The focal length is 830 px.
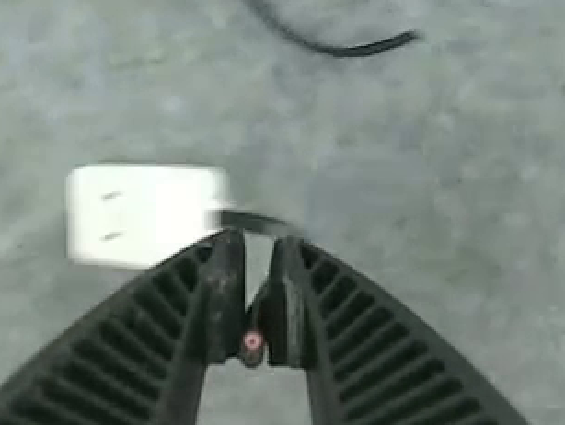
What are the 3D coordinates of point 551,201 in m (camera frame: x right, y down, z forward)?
(0.111, -0.004, 0.340)

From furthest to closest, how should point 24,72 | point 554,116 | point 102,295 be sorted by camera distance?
point 554,116 → point 102,295 → point 24,72

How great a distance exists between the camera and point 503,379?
0.346 m

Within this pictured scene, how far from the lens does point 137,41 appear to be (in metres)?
0.269

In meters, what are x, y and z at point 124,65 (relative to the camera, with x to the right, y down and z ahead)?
(-0.052, -0.048, 0.269)

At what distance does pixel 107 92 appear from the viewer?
0.882ft

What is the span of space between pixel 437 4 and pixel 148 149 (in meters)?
0.122

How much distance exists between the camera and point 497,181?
0.330 meters

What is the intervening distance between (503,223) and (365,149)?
70 millimetres

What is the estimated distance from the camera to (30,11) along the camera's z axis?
0.841 ft

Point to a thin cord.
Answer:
(262,221)

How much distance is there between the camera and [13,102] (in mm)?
259

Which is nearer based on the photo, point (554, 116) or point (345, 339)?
point (345, 339)

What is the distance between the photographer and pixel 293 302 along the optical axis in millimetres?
114

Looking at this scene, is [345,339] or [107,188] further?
[107,188]

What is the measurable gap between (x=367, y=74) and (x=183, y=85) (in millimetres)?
69

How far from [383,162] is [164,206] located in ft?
0.285

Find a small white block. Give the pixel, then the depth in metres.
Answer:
[142, 214], 0.271 metres

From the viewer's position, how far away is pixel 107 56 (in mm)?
267
